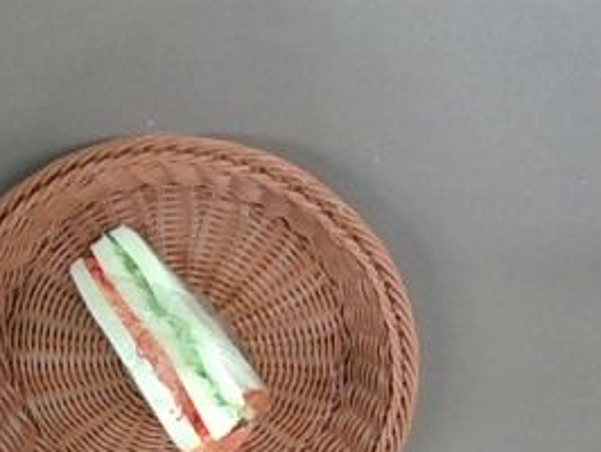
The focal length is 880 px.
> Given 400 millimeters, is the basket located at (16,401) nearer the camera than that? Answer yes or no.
no
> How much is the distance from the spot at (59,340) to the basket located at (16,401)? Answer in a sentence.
They're about 51 millimeters apart.
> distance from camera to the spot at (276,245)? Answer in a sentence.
It's roughly 544 millimeters from the lens.
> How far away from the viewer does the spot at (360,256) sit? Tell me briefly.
Roughly 506 millimeters.
